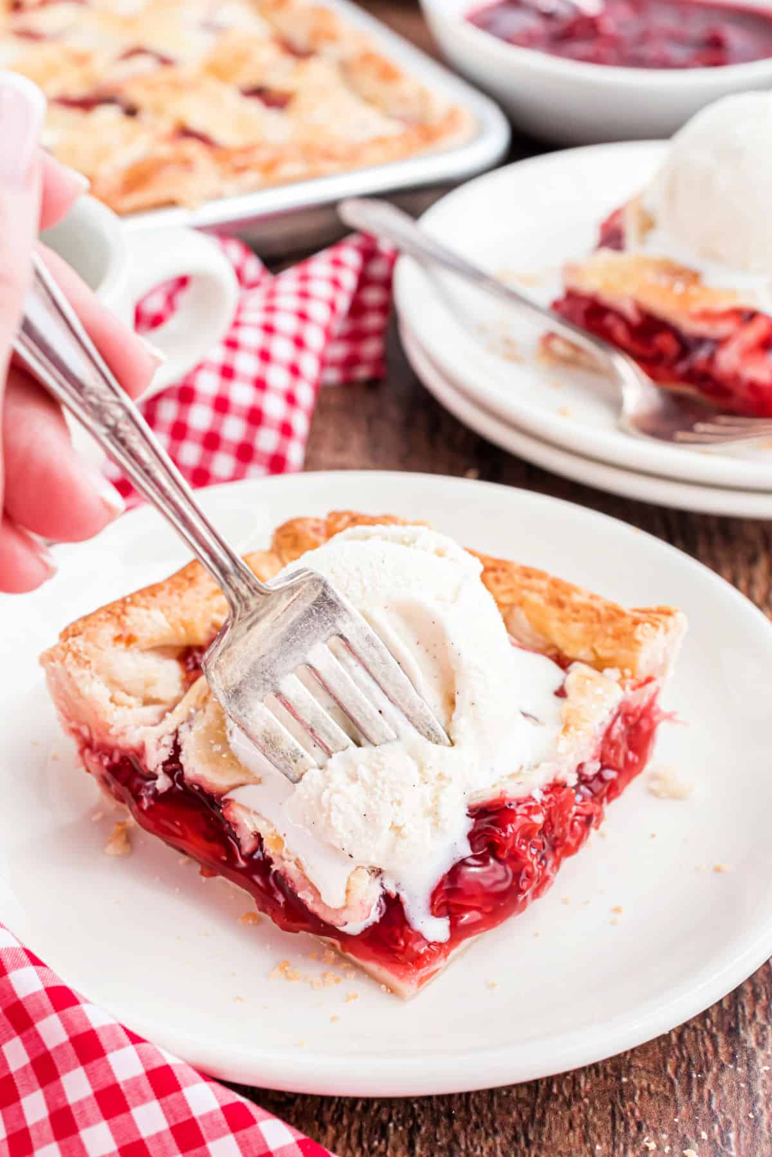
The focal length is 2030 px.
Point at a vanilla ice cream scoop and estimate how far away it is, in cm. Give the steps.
Position in the image: (412, 769)
Opposite edges: (340, 905), (457, 547)
Apparent span = sqrt((457 - 340)^2 + (905 - 547)^2) = 377 px
Actual span: about 6.7 cm
Distance from the camera = focal length * actual span / apparent span = 2030 * 6.7 / 377 = 36.1 cm
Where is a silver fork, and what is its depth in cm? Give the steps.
Position in the image: (260, 613)
Opposite edges: (29, 294), (372, 743)
Apparent span = sqrt((372 - 29)^2 + (743 - 294)^2) = 565 px
Actual span: about 9.8 cm
Distance from the camera = focal length * actual span / apparent span = 2030 * 9.8 / 565 = 35.2 cm
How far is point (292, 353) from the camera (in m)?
0.529
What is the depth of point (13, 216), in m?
0.284
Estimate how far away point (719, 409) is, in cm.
51.4
